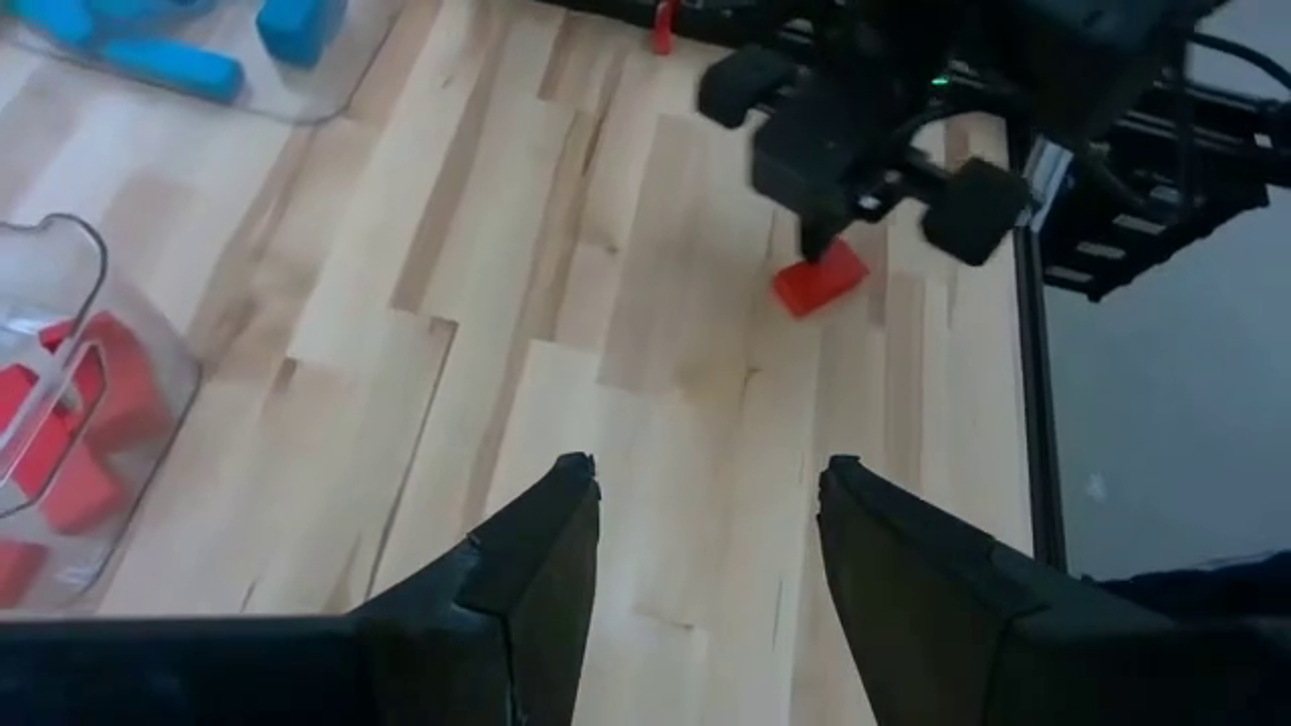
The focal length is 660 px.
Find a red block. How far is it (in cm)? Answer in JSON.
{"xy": [813, 285], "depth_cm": 42.4}
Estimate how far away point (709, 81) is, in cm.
37.1
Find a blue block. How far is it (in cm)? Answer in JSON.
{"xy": [172, 63], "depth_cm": 41.1}
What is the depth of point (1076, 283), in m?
0.667
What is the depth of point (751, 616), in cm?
34.9
